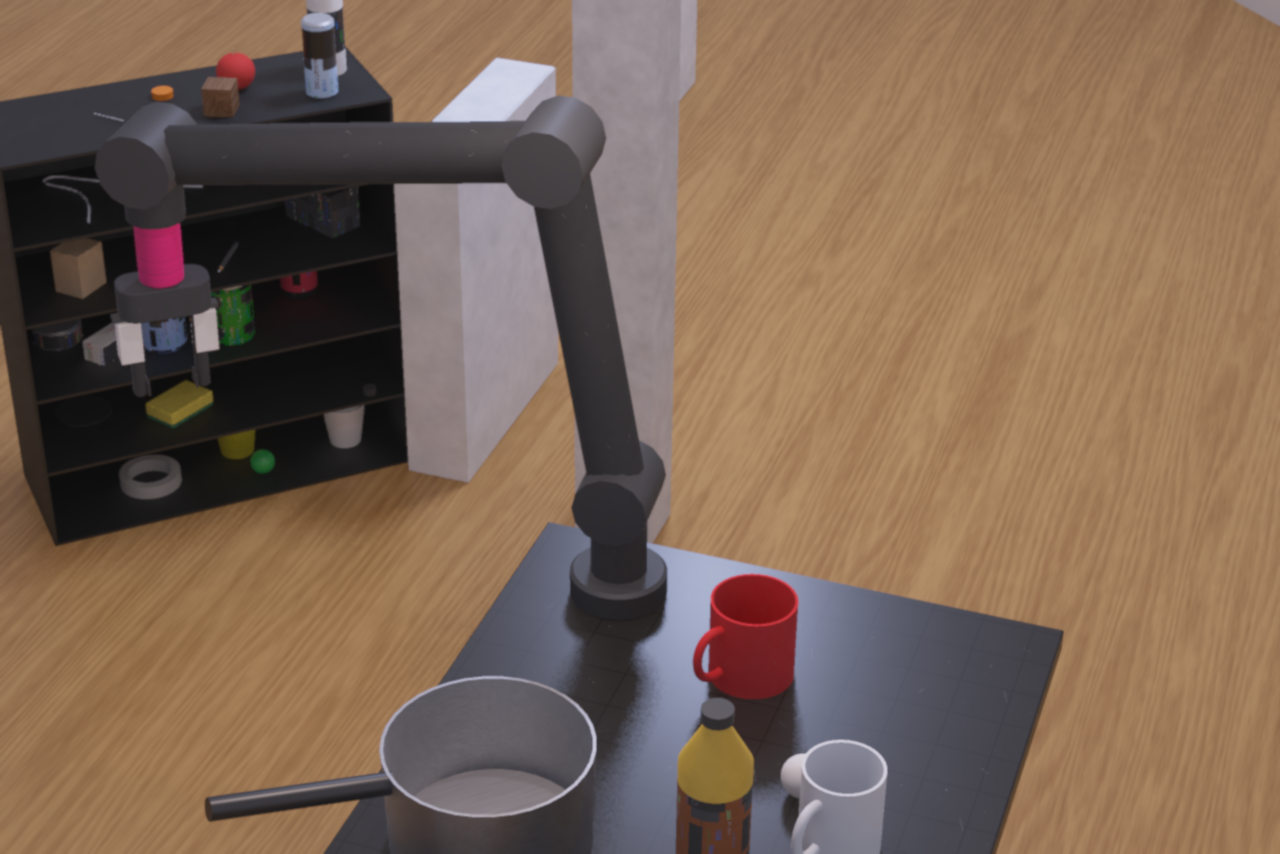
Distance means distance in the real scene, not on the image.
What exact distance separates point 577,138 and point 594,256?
5.12 inches

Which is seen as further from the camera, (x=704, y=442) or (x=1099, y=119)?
(x=1099, y=119)

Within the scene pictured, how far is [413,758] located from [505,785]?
0.099 m

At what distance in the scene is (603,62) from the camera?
355.5 cm

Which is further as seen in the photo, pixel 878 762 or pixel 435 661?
pixel 435 661

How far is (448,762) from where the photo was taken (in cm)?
225.9

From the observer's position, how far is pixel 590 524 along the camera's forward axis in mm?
2438

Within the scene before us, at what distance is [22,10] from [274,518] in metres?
2.507

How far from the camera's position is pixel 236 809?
6.666 ft

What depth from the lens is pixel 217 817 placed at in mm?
2026

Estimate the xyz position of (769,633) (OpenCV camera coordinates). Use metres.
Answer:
(0.131, 0.209, 2.339)

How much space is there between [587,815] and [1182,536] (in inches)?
85.37

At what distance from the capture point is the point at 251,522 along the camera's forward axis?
4066 millimetres

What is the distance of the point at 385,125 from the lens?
2.299 metres

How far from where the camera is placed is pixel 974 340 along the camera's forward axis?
4631 millimetres

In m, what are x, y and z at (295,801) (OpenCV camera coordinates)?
(-0.306, 0.333, 2.057)

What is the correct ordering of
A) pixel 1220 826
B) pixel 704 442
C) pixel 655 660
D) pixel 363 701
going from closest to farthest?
pixel 655 660 → pixel 1220 826 → pixel 363 701 → pixel 704 442
